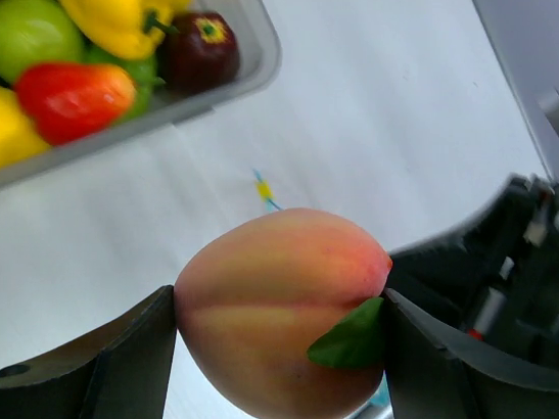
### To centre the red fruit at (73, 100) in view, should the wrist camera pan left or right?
left

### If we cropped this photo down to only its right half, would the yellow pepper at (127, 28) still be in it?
no

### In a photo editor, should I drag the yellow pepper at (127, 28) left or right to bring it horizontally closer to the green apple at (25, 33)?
left

